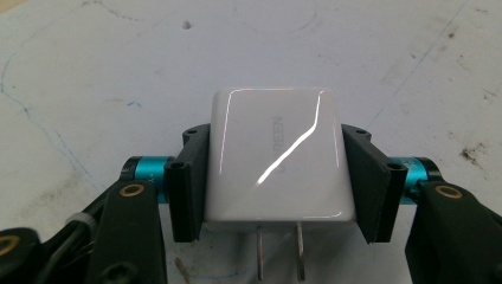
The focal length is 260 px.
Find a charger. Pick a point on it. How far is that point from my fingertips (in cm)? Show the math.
Where the fingertips would meet: at (273, 159), depth ≈ 11.4 cm
Charger: at (277, 186), depth ≈ 7.7 cm
Ahead = object depth − fingertip depth = 7.7 − 11.4 = -3.7 cm
Right of the fingertips ≈ -0.2 cm
Down from the fingertips ≈ 0.6 cm
Distance = √(ahead² + right² + down²) = √((-3.7)² + (-0.2)² + 0.6²) = 3.8 cm
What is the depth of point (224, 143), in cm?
8.3
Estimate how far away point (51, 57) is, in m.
0.140
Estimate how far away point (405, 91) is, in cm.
12.7
